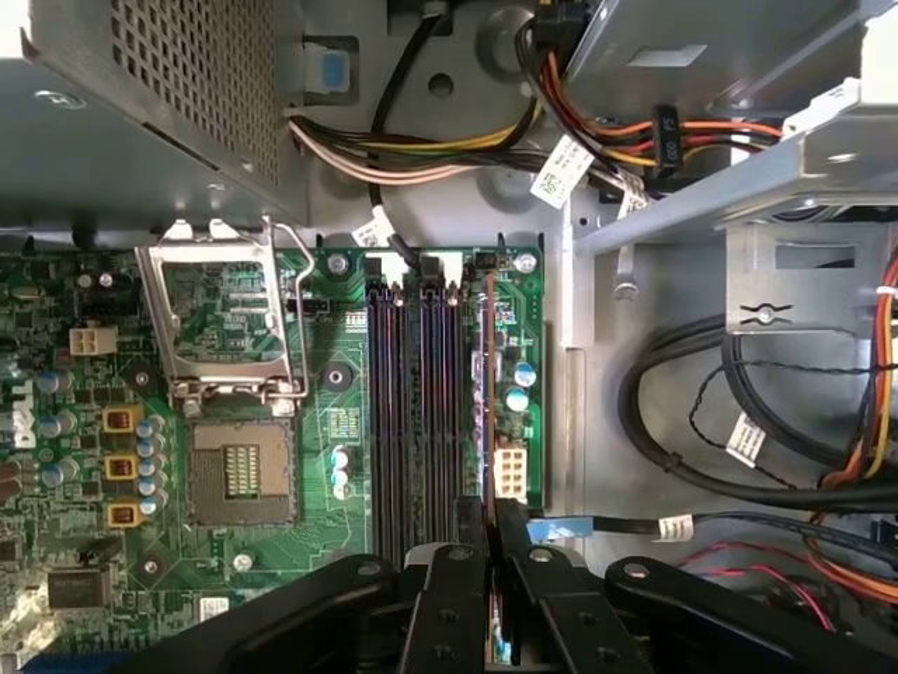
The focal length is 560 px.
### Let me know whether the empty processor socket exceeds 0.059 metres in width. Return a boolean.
False

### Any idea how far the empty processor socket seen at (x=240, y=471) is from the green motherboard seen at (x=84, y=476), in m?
Approximately 0.062 metres

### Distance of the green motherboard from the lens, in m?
Approximately 0.216 metres

